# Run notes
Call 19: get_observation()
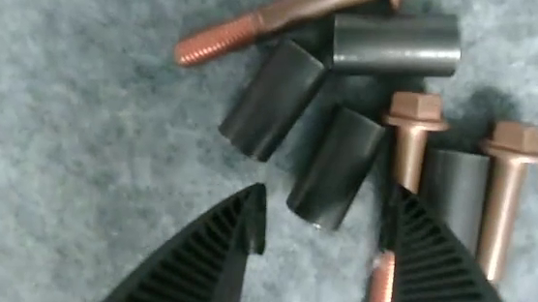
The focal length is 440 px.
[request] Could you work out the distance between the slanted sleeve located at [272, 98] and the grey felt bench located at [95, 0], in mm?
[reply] 66 millimetres
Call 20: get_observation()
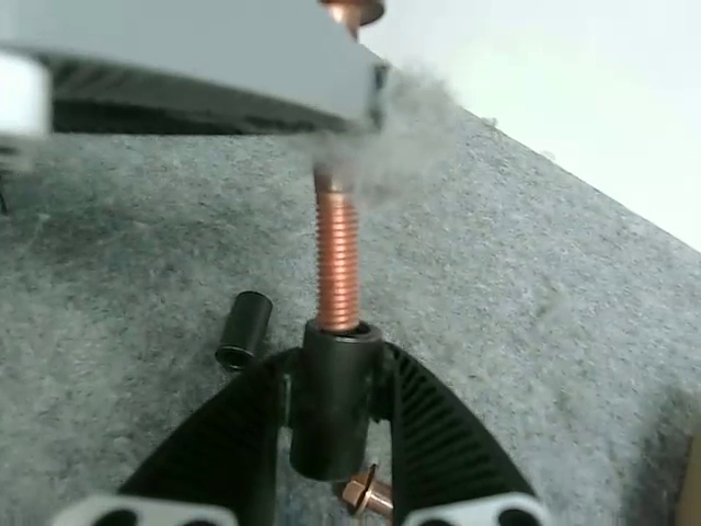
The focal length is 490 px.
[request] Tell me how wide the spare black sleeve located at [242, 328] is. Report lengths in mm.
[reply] 18 millimetres
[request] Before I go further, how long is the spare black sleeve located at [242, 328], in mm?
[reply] 37 millimetres
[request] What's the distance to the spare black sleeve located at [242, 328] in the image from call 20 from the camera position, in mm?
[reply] 211 millimetres
